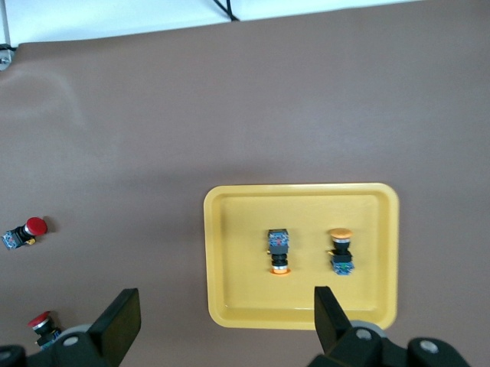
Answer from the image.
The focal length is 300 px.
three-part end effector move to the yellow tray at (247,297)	right by 1.6 cm, down by 20.3 cm, forward by 38.2 cm
